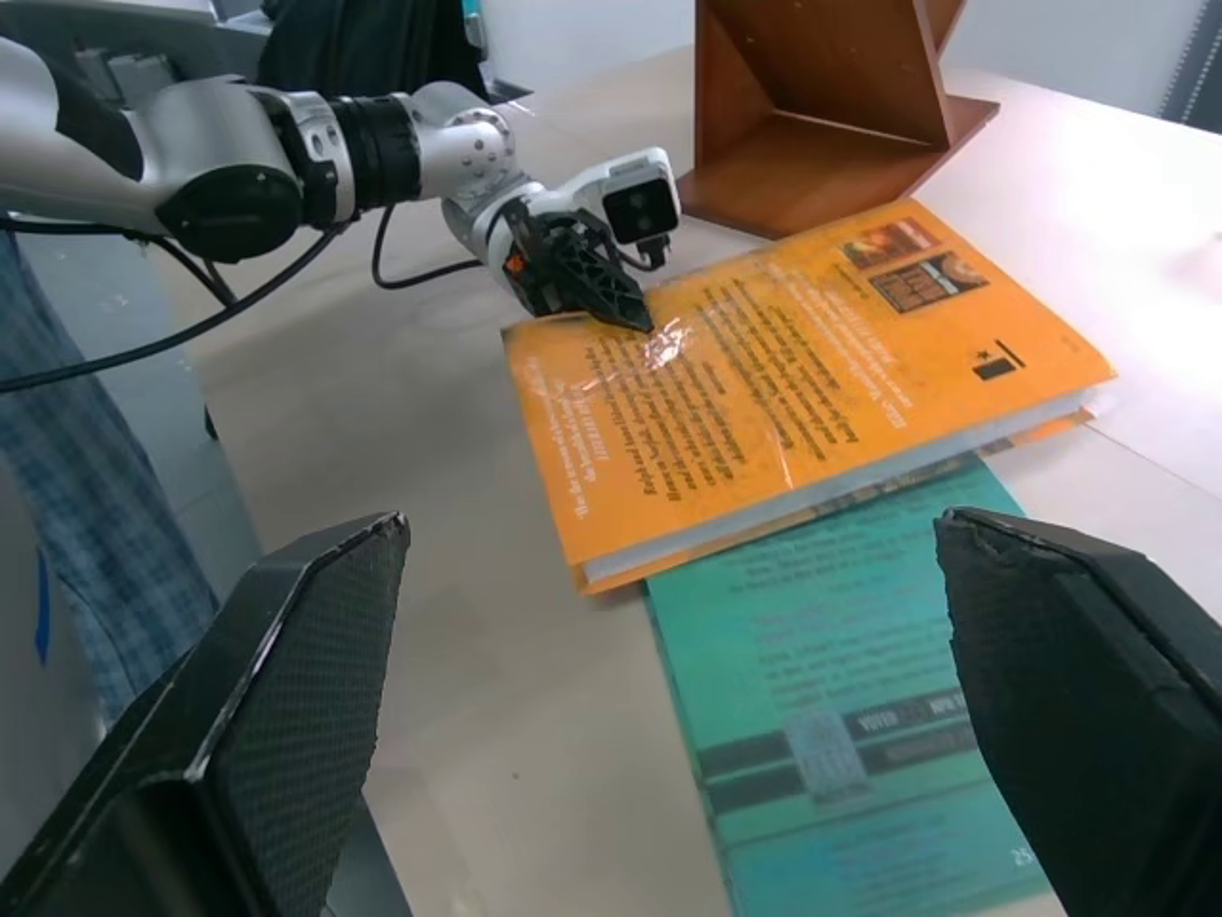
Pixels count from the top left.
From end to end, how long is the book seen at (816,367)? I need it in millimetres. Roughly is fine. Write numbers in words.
Two hundred fifty-seven millimetres.
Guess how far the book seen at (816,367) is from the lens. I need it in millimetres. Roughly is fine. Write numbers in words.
Three hundred sixty-two millimetres.
